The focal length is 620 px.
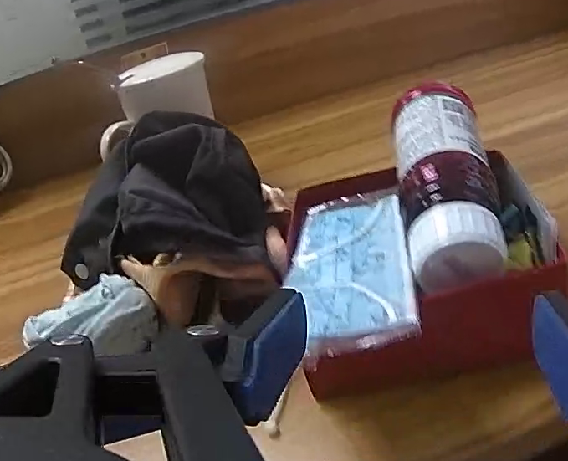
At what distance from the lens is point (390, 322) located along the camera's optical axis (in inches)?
11.99

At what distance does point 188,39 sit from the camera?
0.780 meters

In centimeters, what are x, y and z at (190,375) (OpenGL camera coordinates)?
(-1.4, -2.1, -8.8)

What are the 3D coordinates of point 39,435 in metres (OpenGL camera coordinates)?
(-0.032, -0.026, -0.072)

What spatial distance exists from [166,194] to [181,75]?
0.589ft

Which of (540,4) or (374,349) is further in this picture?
(540,4)

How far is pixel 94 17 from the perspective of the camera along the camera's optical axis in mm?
763

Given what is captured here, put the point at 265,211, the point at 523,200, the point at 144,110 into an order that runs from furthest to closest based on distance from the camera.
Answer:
1. the point at 144,110
2. the point at 265,211
3. the point at 523,200

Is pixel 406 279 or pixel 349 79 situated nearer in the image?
pixel 406 279

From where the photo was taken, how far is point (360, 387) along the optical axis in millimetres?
344

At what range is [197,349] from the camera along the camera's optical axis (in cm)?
9.7

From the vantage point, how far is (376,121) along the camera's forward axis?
0.712 m

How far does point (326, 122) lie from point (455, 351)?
474 mm

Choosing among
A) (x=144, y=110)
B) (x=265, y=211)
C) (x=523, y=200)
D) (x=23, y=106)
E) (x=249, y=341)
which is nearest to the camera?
(x=249, y=341)

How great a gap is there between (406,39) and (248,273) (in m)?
0.543

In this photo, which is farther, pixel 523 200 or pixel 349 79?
pixel 349 79

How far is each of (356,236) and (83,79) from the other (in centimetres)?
52.8

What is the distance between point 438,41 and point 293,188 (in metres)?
0.380

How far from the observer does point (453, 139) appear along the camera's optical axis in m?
0.355

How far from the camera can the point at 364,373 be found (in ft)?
1.106

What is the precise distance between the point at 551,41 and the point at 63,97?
2.255 ft

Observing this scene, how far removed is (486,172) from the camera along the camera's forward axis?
341 mm

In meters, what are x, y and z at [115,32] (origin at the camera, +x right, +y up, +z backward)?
(-0.232, 0.251, -0.777)
